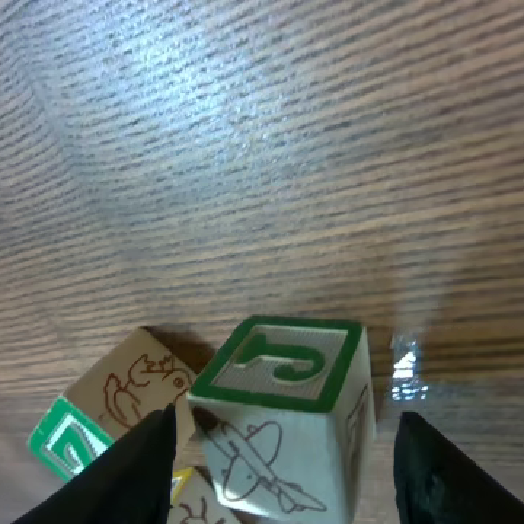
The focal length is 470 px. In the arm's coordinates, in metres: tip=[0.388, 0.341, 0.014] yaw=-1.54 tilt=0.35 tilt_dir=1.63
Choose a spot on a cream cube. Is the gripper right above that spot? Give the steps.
Cream cube: pixel (281, 393)
Going straight down, the gripper lands at: (284, 433)
Gap right in the picture ≈ 0.000 m
Gap up in the picture ≈ 0.014 m
Picture right, in the arm's axes = (cos(yaw), sin(yaw)) = (cos(-1.54), sin(-1.54)) = (0.031, -1.000)
Picture up, in the arm's axes = (-sin(yaw), cos(yaw)) = (1.000, 0.031)
Move = gap right × picture right + gap up × picture up = 0.000 × (0.031, -1.000) + 0.014 × (1.000, 0.031) = (0.014, 0.000) m
Goal = tip + move = (0.388, 0.341) + (0.014, 0.000) = (0.402, 0.341) m
Distance to move = √(0.014² + 0.000²) = 0.014 m
Lined up (within 0.02 m)? 0.014 < 0.02, so yes
